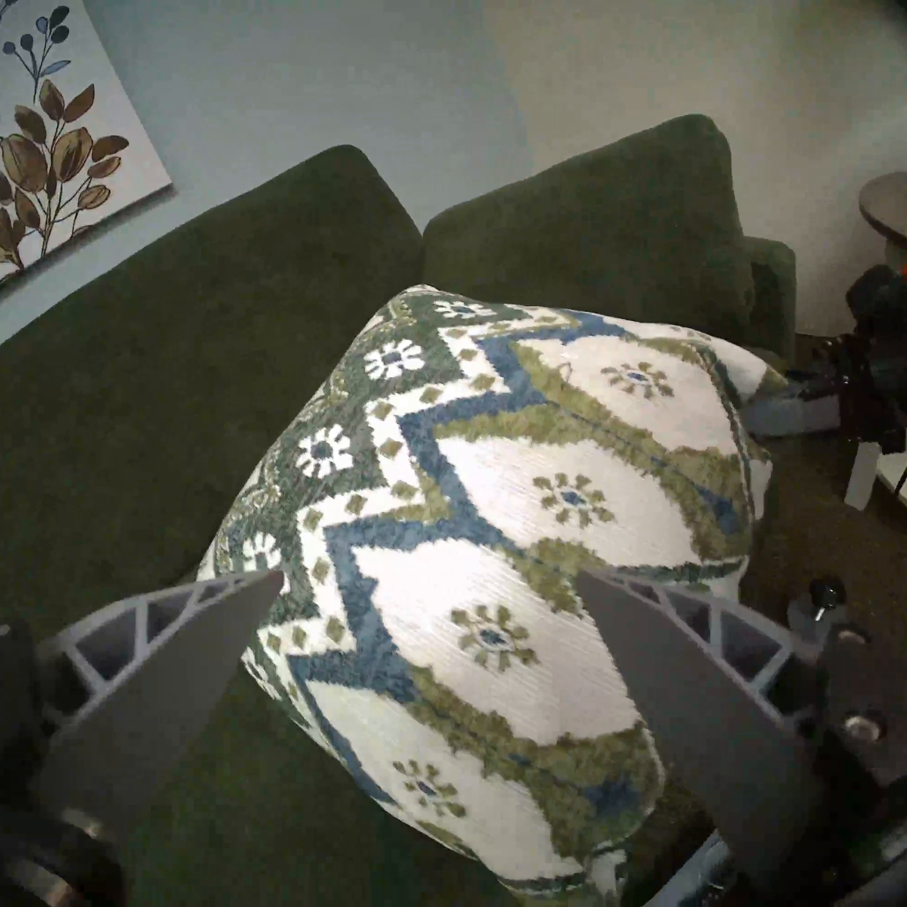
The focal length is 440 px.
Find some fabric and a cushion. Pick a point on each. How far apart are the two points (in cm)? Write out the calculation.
Fabric: at (72, 473), depth ≈ 56.5 cm
Cushion: at (486, 451), depth ≈ 24.4 cm
Gap in the image plane ≈ 53.1 cm
Depth gap = 56.5 − 24.4 = 32.1 cm
Total distance = √(gap in the image plane² + depth gap²) = √(53.1² + 32.1²) = 62.0 cm
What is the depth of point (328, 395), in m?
0.33
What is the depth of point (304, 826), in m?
0.31
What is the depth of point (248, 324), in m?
0.68
